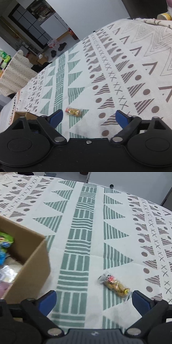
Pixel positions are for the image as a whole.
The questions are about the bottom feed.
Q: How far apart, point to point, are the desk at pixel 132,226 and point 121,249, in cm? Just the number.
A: 11.1
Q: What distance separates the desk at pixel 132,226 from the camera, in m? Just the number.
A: 0.374
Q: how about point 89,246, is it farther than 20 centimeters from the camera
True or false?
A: True
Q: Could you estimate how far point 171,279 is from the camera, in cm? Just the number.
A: 28.7
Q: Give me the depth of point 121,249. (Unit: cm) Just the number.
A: 31.1
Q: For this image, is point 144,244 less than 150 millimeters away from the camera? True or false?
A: False
